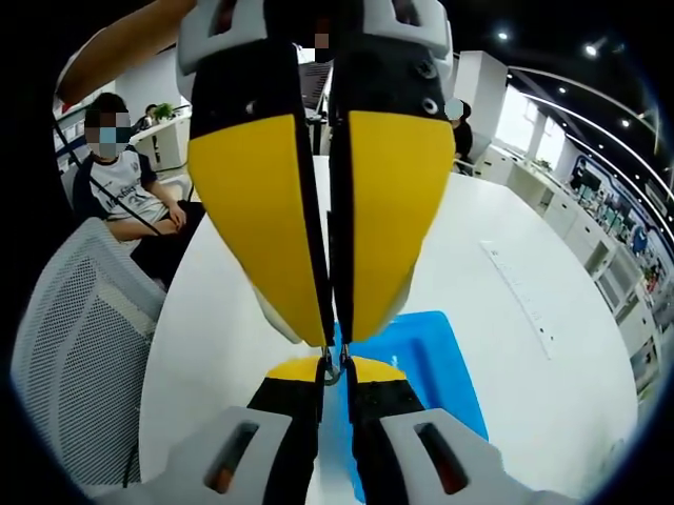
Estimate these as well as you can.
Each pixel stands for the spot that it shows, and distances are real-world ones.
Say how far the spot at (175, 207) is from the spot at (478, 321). 99.7 cm.
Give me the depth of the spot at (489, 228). 47.2 cm.
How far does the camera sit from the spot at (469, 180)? 74.3 cm.
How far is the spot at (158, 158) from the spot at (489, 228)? 386.2 cm.
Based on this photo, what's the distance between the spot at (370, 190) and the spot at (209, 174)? 2.9 cm.
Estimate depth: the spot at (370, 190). 3.7 cm.
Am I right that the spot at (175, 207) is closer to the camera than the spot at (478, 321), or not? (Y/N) N.
